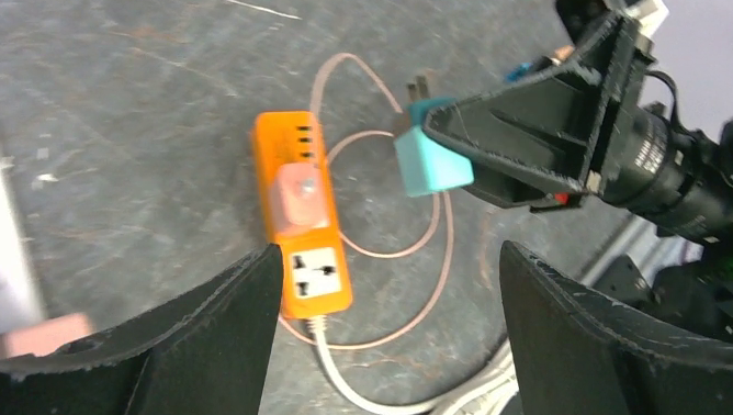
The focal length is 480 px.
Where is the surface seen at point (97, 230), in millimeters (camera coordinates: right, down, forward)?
(-184, 15, 335)

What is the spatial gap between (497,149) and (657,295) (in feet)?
0.869

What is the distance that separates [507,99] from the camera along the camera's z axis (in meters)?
0.231

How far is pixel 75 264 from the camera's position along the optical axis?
1.069ft

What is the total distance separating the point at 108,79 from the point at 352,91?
0.646 feet

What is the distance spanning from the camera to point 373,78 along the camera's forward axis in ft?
1.488

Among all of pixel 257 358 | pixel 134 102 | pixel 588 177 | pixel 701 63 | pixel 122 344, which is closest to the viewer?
pixel 122 344

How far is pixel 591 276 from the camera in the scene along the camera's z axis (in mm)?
498

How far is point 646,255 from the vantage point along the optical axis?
543 millimetres

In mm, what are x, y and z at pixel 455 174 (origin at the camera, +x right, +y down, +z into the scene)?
(45, -17, 233)

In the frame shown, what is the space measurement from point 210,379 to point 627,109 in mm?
232

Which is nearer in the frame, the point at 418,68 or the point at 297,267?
the point at 297,267

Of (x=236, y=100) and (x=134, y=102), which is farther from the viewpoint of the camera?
(x=236, y=100)

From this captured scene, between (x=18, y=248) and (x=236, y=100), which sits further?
(x=236, y=100)

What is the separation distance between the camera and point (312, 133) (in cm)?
38.0

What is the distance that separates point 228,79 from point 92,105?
10.1cm

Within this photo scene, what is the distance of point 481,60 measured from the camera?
515 millimetres

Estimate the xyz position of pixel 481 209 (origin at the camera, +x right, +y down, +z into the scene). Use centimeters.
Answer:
(11.4, 0.2, 46.6)

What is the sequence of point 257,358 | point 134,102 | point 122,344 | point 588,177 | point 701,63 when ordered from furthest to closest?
point 701,63 → point 134,102 → point 588,177 → point 257,358 → point 122,344

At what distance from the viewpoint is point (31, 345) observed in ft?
0.803

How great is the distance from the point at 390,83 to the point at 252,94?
5.27 inches

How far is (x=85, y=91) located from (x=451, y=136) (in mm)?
281

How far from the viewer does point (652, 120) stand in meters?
0.252
